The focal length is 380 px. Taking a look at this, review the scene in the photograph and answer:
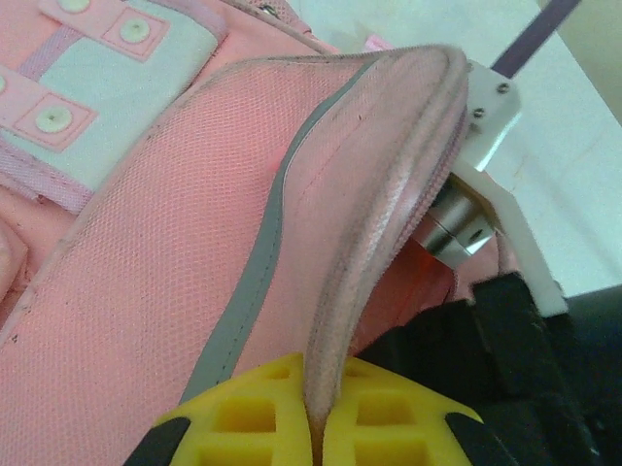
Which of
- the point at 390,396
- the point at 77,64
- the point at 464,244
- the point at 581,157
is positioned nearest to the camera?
the point at 390,396

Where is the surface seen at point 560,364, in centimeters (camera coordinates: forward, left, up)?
(8.5, -5.6, -3.0)

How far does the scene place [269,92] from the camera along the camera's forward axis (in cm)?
16.8

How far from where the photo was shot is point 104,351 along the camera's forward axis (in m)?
0.135

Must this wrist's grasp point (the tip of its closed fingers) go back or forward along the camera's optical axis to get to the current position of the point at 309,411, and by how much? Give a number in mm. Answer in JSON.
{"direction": "back", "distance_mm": 27}

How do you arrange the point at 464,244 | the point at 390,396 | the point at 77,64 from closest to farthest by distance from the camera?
the point at 390,396 < the point at 464,244 < the point at 77,64

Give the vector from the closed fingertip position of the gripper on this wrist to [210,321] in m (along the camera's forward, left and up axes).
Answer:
(0.048, 0.039, 0.001)

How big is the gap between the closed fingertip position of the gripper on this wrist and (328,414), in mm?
29

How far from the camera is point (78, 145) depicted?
0.534 ft

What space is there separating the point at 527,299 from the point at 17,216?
0.183 metres

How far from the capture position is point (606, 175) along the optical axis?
40.2 centimetres

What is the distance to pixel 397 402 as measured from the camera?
0.070 metres

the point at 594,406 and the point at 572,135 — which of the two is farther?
the point at 572,135

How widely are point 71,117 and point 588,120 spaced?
49.7 centimetres

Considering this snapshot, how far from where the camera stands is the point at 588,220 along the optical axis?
36.7 centimetres

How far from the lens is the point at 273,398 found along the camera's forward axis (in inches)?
2.76

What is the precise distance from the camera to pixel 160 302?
14.1 centimetres

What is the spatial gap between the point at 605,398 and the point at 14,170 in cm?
20.3

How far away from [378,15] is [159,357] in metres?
0.368

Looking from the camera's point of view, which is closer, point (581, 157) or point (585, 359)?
point (585, 359)

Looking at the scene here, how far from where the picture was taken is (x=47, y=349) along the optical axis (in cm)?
13.3

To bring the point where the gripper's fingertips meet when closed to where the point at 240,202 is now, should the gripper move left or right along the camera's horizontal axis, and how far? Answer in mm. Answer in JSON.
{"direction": "left", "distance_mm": 31}

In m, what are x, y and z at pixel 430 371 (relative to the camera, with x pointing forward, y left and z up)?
(0.104, -0.032, -0.039)

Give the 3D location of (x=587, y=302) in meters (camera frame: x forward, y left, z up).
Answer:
(0.096, -0.070, -0.018)

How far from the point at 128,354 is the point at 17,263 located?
0.057m

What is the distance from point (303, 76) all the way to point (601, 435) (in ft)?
0.505

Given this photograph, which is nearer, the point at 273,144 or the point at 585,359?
the point at 585,359
